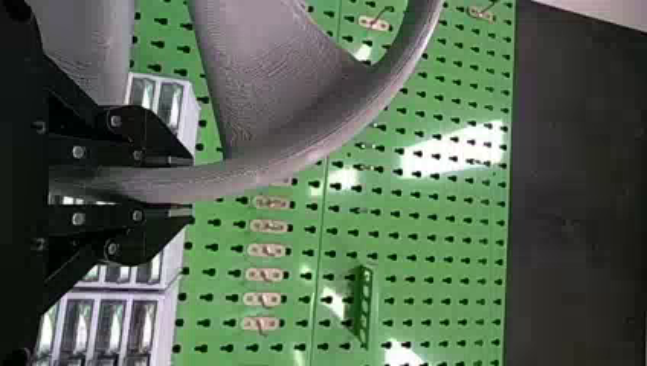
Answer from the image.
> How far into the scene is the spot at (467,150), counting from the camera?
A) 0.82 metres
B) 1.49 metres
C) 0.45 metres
A) 0.82 metres
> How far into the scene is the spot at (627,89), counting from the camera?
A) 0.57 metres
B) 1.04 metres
B) 1.04 metres
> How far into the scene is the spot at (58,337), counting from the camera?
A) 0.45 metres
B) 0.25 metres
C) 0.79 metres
A) 0.45 metres
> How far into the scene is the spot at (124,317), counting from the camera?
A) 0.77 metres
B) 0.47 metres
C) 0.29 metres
B) 0.47 metres
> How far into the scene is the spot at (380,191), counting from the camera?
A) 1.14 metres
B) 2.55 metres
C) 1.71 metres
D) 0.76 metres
D) 0.76 metres
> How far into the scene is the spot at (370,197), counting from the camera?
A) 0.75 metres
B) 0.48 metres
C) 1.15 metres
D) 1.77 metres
A) 0.75 metres
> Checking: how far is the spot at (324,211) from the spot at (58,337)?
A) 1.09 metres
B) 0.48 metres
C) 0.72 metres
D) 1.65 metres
B) 0.48 metres
